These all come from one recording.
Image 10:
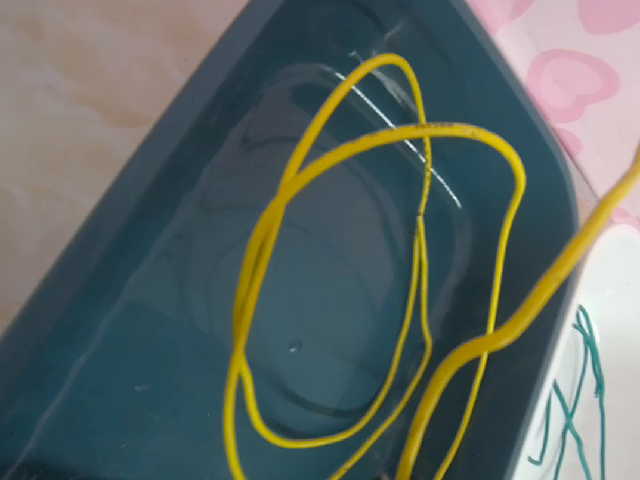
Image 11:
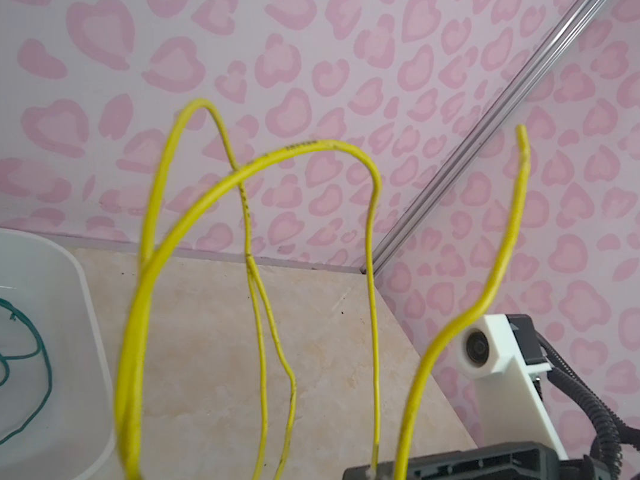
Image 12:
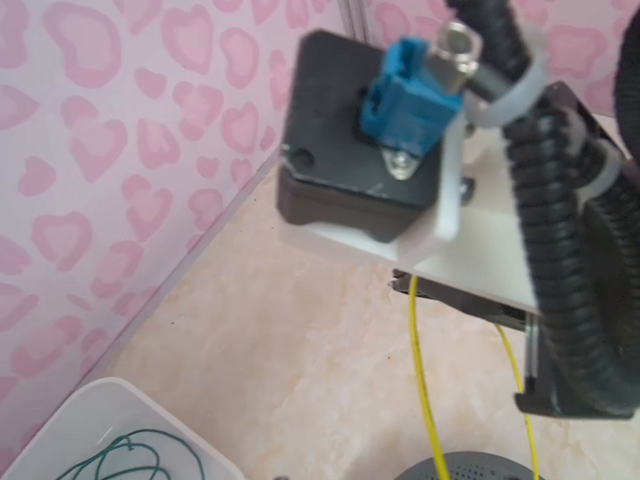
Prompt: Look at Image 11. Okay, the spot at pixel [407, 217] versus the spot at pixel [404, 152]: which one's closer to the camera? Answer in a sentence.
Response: Of the spot at pixel [404, 152] and the spot at pixel [407, 217], the one nearer the lens is the spot at pixel [404, 152].

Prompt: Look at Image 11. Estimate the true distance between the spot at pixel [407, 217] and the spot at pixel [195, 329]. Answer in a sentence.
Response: The segment joining the spot at pixel [407, 217] and the spot at pixel [195, 329] has a length of 0.537 m.

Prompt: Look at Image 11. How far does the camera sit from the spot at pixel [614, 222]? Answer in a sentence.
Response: The scene depth at the spot at pixel [614, 222] is 0.648 m.

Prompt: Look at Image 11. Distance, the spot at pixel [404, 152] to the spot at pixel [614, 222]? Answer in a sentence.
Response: The actual distance between the spot at pixel [404, 152] and the spot at pixel [614, 222] is close to 0.408 m.

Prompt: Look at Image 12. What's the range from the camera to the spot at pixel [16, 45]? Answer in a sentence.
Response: From the lens, the spot at pixel [16, 45] is about 0.434 m away.

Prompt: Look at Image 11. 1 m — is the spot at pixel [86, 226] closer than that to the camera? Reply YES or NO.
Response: YES

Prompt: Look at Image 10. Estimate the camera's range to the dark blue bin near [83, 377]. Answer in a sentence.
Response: The dark blue bin near [83, 377] is at a depth of 0.143 m.

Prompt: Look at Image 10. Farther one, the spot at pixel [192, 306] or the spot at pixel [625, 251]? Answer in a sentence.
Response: When the spot at pixel [192, 306] and the spot at pixel [625, 251] are compared by camera distance, the farther is the spot at pixel [625, 251].

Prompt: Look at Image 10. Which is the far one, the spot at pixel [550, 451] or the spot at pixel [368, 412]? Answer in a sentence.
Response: Looking at the spot at pixel [550, 451] and the spot at pixel [368, 412], the one further back is the spot at pixel [550, 451].

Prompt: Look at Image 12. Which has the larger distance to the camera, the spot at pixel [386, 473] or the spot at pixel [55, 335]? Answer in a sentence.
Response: Between the spot at pixel [386, 473] and the spot at pixel [55, 335], the one lying at greater depth is the spot at pixel [55, 335].

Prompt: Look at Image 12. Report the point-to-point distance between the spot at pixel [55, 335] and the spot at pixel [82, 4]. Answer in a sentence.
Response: The 3D distance between the spot at pixel [55, 335] and the spot at pixel [82, 4] comes to 0.337 m.

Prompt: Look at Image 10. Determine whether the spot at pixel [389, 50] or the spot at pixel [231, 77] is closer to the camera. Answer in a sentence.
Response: Between the spot at pixel [389, 50] and the spot at pixel [231, 77], the lens is nearest to the spot at pixel [231, 77].

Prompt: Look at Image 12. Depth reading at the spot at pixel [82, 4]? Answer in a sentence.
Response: The spot at pixel [82, 4] is at a depth of 0.462 m.

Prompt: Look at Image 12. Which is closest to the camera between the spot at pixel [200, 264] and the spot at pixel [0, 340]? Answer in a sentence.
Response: Of the spot at pixel [0, 340] and the spot at pixel [200, 264], the one nearer the lens is the spot at pixel [0, 340].

